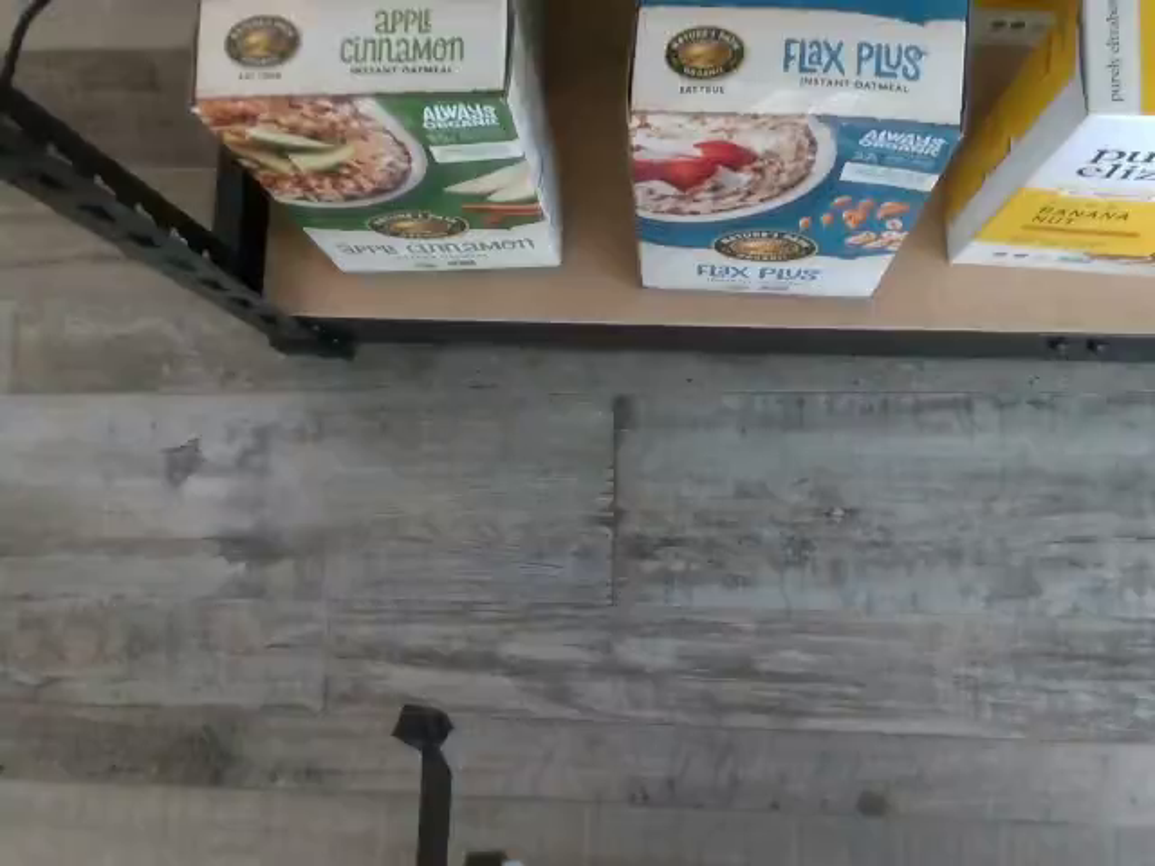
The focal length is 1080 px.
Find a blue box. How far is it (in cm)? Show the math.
Pixel: (794, 147)
Endpoints: (628, 148), (955, 148)
Size in pixels = 955 - 628 = 327 px
Physical size: about 12.4 cm
Depth = focal length * physical size / size in pixels = 1080 * 12.4 / 327 = 41.0 cm
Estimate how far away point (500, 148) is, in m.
0.455
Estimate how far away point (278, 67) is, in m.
0.424
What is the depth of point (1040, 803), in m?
0.632
